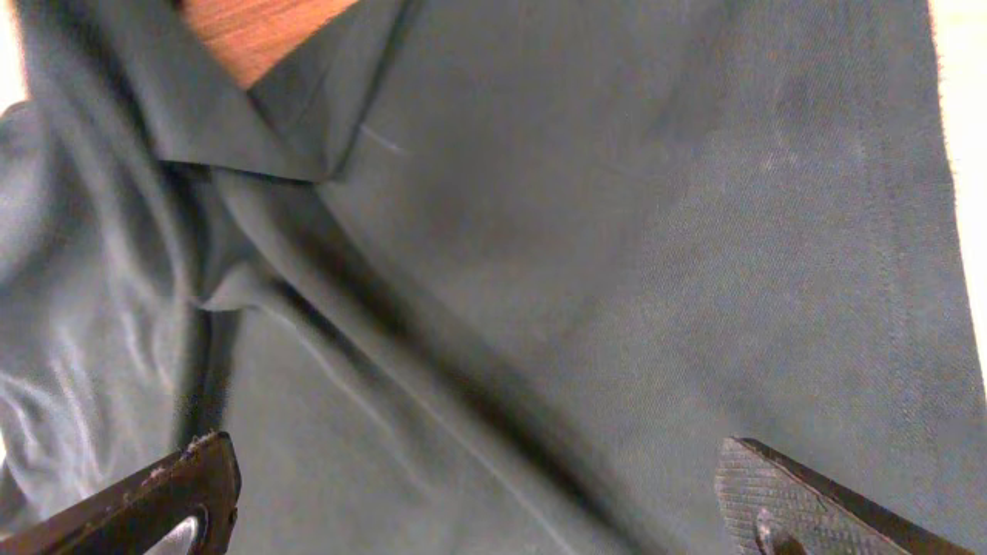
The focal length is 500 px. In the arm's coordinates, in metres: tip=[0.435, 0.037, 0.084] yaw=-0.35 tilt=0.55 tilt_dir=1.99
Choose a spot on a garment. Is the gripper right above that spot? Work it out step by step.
Garment: pixel (543, 247)
Going straight down, the gripper lands at: (592, 363)
Offset right in the image: about -0.019 m
Offset up in the image: about 0.042 m
Image right, in the arm's axes = (cos(yaw), sin(yaw)) = (cos(-0.35), sin(-0.35)) = (0.939, -0.343)
Image up, in the arm's axes = (-sin(yaw), cos(yaw)) = (0.343, 0.939)
Move = offset right * image right + offset up * image up = -0.019 * (0.939, -0.343) + 0.042 * (0.343, 0.939) = (-0.003, 0.046) m
New position = tip + move = (0.435, 0.037) + (-0.003, 0.046) = (0.432, 0.083) m
Length of the move = sqrt((-0.003)^2 + 0.046^2) = 0.046 m
Lined up (within 0.02 m)? 0.046 >= 0.02, so no
